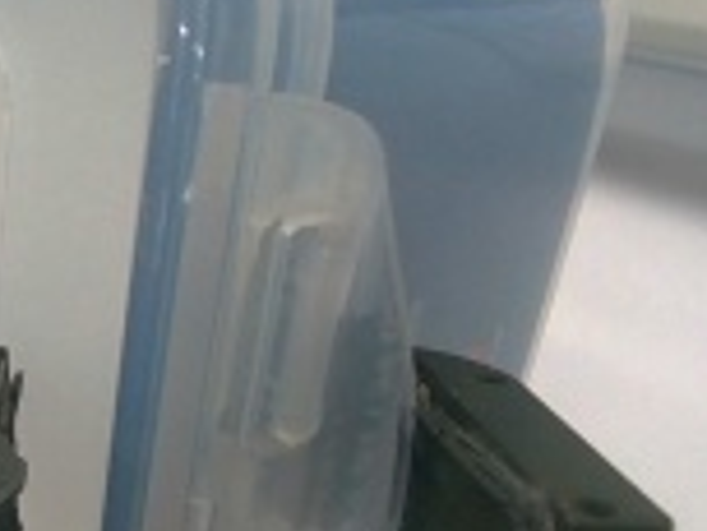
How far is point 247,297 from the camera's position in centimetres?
8.7

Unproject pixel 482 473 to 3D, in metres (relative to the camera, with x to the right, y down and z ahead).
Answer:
(0.010, 0.018, 0.088)

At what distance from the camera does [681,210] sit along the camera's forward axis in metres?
0.258

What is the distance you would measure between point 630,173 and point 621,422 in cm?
7.3

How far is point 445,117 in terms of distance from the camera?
10.7 cm

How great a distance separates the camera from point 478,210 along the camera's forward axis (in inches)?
4.79

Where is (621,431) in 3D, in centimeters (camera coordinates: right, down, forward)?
(5.3, 3.5, 22.2)

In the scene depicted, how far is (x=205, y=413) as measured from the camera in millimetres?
87

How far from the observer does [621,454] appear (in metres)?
0.218

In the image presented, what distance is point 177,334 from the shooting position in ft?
0.273

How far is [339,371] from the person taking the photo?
9.6 cm

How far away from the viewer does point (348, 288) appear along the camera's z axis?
0.094m

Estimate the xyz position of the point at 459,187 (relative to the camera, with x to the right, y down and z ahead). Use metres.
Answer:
(0.011, -0.008, 0.115)

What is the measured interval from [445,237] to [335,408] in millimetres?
29
